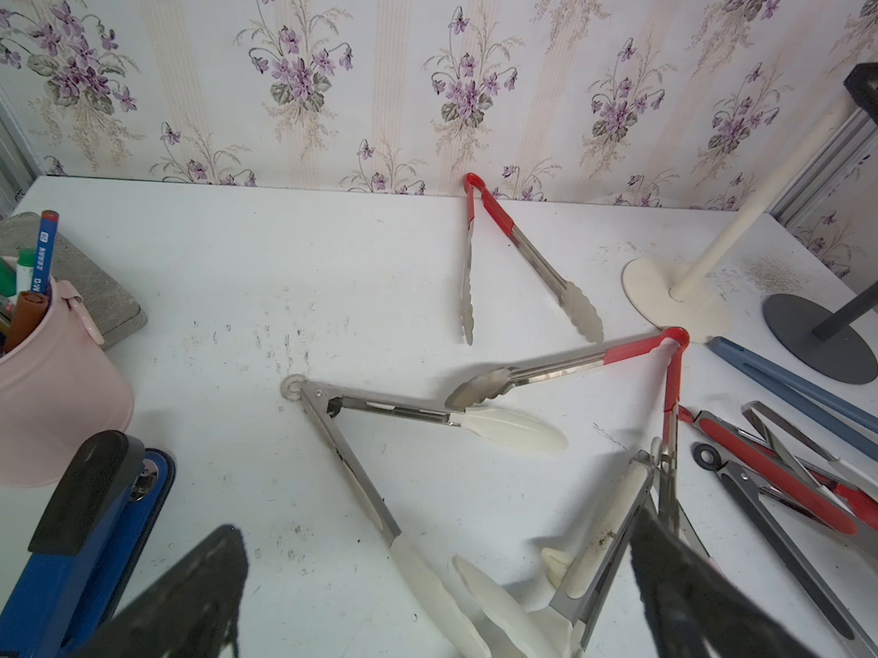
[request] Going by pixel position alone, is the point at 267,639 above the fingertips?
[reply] No
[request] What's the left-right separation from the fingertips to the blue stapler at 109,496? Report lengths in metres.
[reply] Left: 0.189 metres
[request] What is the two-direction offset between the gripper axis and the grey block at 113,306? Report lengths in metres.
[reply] Left: 0.274 metres / down: 0.052 metres
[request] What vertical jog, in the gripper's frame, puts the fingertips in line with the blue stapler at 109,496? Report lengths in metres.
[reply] Down: 0.098 metres
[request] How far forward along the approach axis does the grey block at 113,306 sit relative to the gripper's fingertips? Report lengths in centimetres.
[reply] 23.8 centimetres
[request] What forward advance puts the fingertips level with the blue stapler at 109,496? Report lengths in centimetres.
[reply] 9.6 centimetres
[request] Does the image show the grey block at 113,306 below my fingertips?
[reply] No
